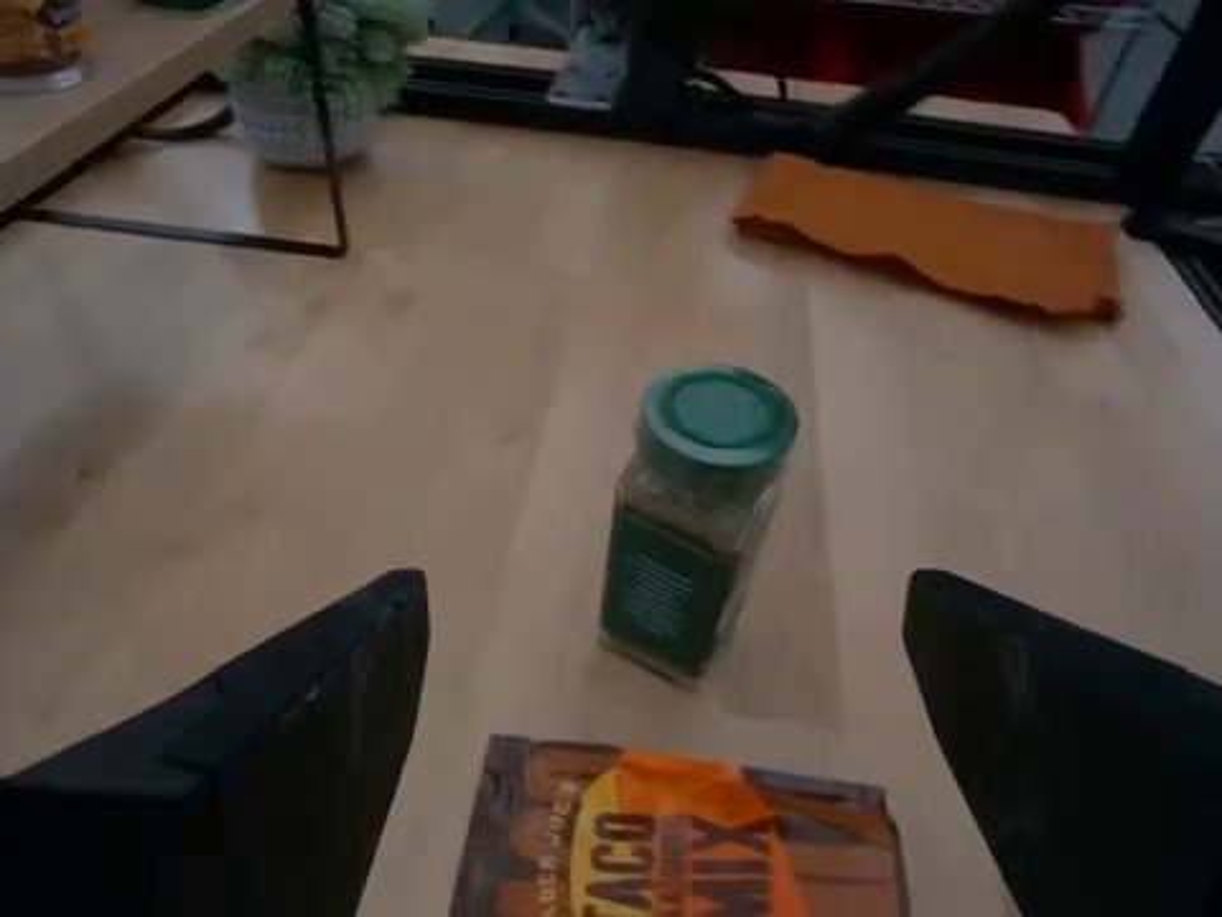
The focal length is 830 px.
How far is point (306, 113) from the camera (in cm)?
51.0
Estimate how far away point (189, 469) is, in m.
0.35
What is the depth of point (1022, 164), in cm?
59.9
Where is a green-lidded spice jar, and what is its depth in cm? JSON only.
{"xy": [719, 429], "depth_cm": 22.6}
